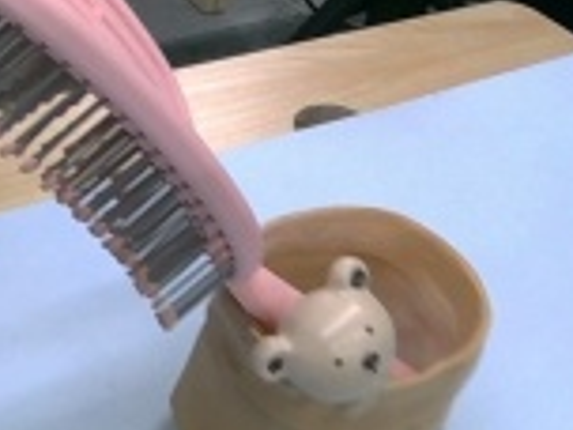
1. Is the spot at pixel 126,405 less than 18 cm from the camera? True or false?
false
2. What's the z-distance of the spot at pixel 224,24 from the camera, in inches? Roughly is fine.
68 in
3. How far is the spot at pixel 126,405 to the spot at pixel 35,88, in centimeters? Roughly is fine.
17 cm
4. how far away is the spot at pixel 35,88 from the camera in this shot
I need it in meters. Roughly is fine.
0.13 m
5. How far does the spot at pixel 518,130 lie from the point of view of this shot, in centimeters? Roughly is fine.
46 cm
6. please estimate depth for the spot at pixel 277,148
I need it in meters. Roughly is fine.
0.40 m
